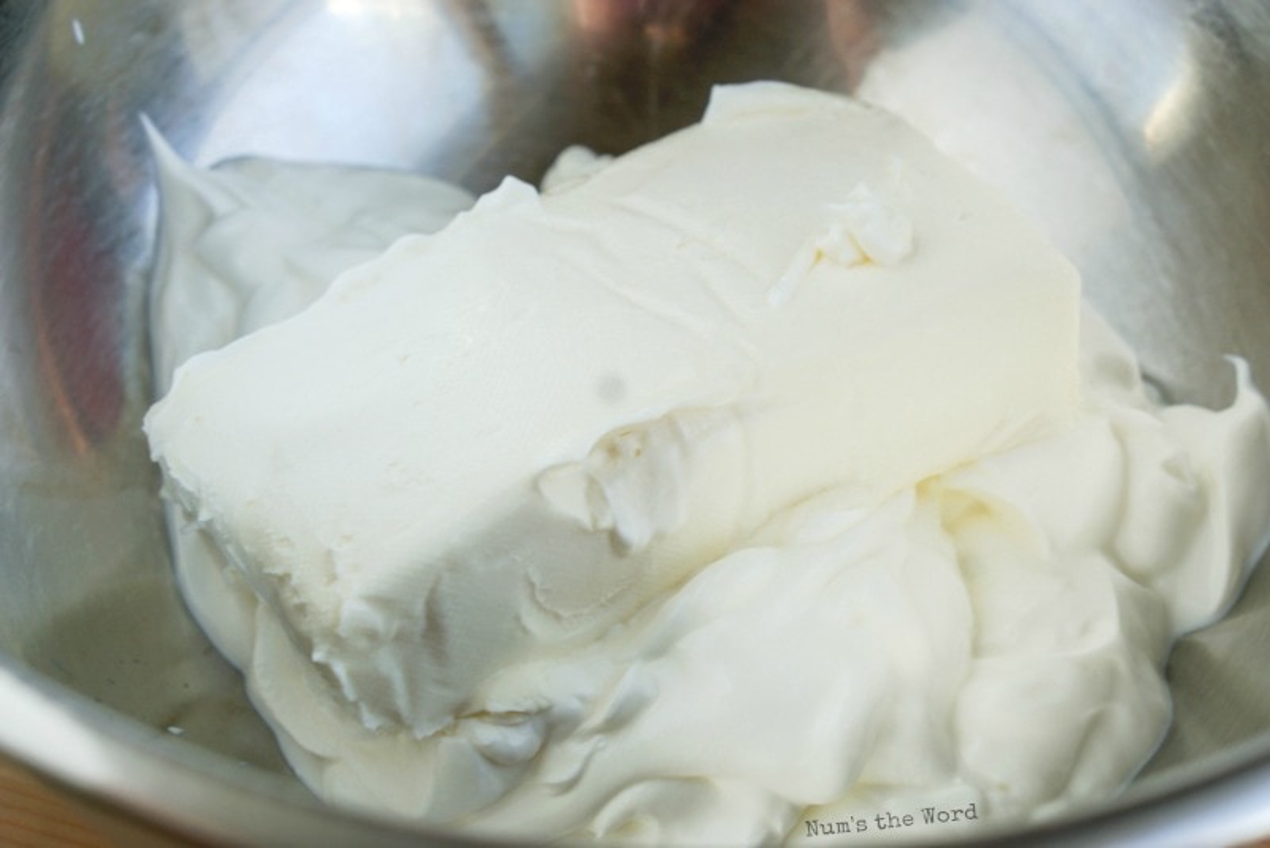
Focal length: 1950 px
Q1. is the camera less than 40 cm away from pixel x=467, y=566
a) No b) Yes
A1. b

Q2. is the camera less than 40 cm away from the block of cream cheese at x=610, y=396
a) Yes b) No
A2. a

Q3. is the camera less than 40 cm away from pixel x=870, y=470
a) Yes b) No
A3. a

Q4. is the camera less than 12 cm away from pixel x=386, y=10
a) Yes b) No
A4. b

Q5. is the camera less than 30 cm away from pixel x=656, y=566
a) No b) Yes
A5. b

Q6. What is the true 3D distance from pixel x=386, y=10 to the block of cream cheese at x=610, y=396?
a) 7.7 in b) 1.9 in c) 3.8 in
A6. c

